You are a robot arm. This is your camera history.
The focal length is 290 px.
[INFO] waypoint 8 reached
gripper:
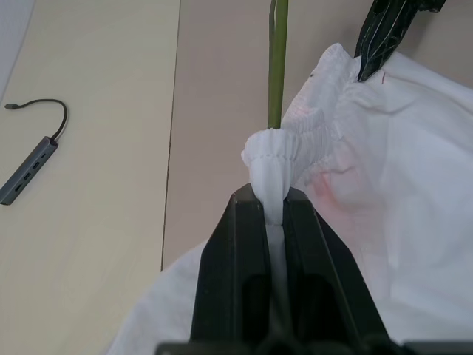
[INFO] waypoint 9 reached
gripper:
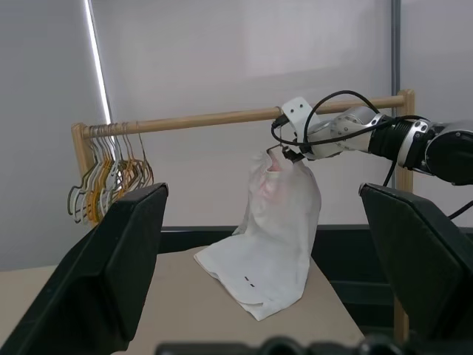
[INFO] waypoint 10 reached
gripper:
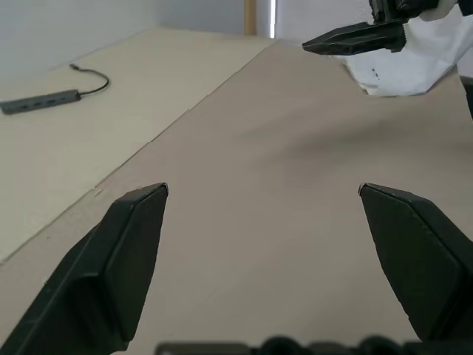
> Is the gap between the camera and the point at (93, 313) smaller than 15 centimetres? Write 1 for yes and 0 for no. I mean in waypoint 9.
1
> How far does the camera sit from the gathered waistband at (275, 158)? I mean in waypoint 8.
8.1 centimetres.
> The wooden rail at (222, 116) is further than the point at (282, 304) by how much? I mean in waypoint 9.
20.6 centimetres.
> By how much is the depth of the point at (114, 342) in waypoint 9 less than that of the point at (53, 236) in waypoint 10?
21.4 centimetres.
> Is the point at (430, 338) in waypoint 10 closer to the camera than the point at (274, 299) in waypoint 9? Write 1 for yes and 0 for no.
1
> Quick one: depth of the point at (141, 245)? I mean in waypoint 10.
7.5 centimetres.
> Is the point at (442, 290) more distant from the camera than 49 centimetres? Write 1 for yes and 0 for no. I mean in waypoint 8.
0
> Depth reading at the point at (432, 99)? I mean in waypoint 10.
47.0 centimetres.
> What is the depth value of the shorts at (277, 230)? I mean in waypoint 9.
64.7 centimetres.
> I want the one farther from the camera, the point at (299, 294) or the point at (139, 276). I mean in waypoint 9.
The point at (299, 294).
